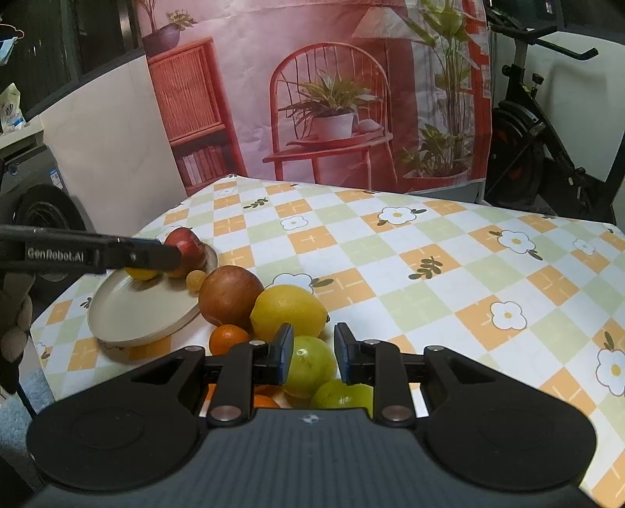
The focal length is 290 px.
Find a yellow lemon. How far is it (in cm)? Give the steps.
Location: (281, 304)
Opposite edges: (250, 314), (325, 308)
Size in pixels = √((325 - 250)² + (314 - 308)²) = 75 px
Real size ≈ 6.2 cm
Depth = focal length × real size / size in pixels = 290 × 6.2 / 75 = 24.0 cm
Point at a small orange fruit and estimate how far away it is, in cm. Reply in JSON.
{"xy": [224, 335], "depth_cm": 23.0}
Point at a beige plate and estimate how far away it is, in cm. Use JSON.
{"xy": [129, 311], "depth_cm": 31.5}
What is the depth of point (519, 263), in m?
0.28
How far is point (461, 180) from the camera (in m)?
1.11
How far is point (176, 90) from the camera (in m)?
0.69
